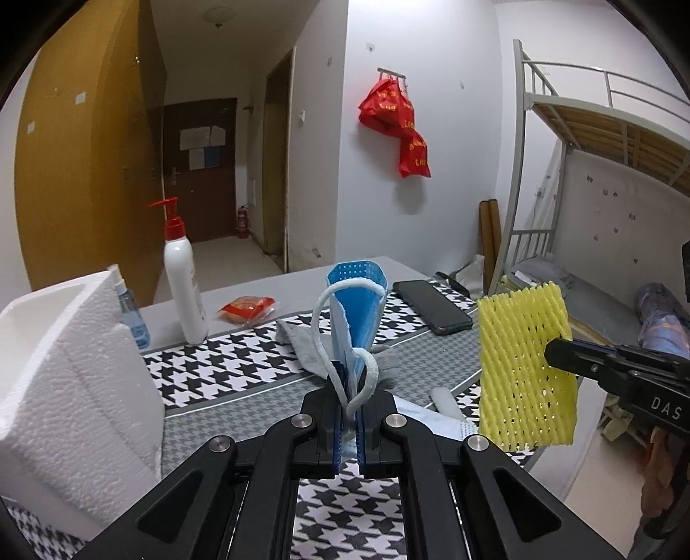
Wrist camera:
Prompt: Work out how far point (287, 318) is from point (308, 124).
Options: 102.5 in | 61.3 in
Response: 61.3 in

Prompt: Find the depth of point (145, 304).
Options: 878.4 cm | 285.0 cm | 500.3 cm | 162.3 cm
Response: 162.3 cm

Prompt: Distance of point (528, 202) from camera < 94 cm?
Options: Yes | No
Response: No

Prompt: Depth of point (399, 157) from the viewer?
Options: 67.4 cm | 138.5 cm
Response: 138.5 cm

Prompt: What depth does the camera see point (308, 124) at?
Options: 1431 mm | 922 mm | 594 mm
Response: 1431 mm

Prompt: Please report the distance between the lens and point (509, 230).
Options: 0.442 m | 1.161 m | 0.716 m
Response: 1.161 m

